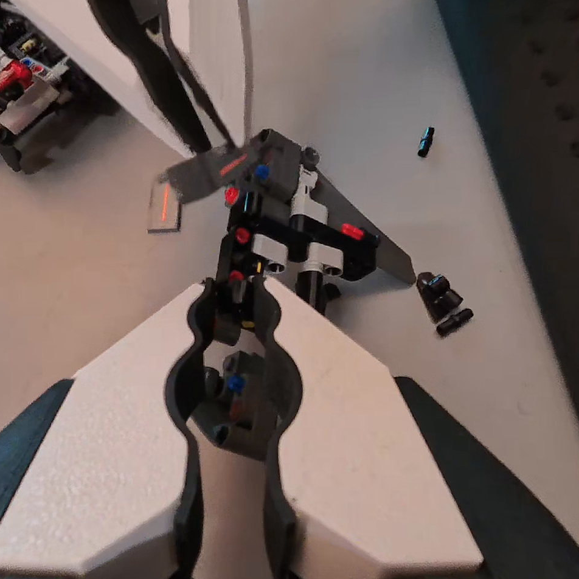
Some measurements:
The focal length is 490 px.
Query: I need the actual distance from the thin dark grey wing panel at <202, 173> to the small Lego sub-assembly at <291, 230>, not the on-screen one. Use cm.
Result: 6.2 cm
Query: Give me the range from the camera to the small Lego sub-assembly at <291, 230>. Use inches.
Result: 6.9 in
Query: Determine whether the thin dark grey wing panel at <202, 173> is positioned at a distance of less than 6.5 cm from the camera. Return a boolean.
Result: false
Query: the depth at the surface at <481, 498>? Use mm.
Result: 72 mm
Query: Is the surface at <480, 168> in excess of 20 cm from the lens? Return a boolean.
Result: true
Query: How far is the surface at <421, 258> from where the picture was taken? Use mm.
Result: 239 mm
